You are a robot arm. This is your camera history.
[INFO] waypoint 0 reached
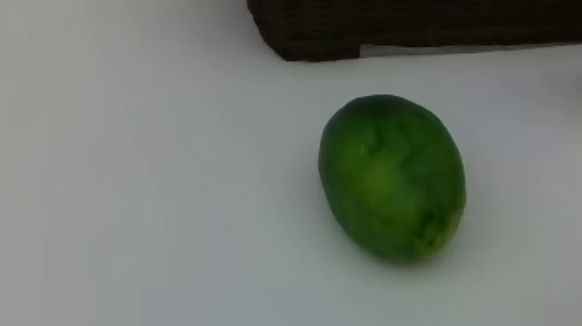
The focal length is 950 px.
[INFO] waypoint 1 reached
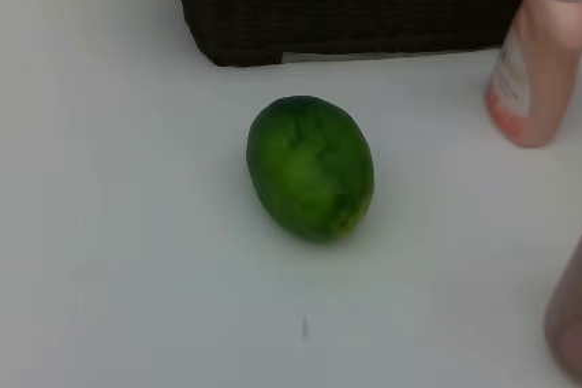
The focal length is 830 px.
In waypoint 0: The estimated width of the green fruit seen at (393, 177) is 67 millimetres.
